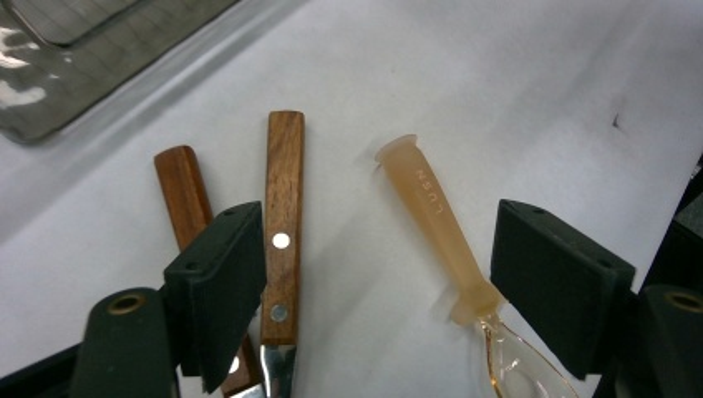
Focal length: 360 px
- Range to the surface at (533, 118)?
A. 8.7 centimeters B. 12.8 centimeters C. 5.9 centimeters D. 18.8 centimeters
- D
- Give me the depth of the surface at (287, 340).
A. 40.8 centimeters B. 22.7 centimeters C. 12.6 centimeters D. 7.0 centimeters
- C
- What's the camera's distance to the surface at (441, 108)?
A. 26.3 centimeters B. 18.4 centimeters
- B
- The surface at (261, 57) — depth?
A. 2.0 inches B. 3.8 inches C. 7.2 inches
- C
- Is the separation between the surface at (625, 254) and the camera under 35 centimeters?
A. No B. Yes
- B
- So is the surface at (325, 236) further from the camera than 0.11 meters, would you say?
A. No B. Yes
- B
